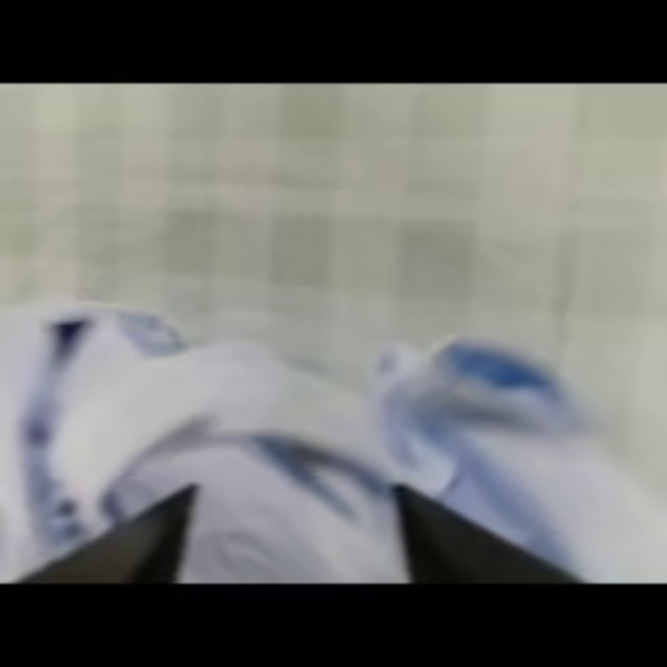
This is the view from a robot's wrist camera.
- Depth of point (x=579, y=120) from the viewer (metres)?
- I'd estimate 0.313 metres.
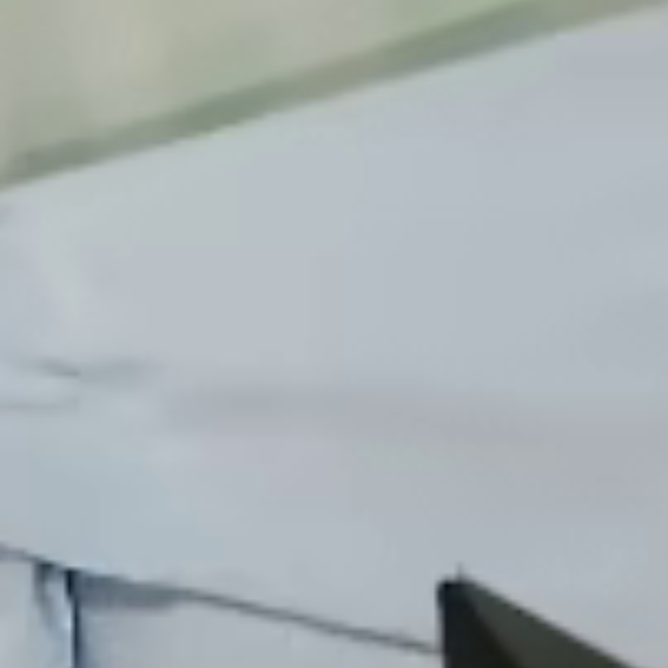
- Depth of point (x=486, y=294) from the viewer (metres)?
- I'd estimate 0.335 metres.
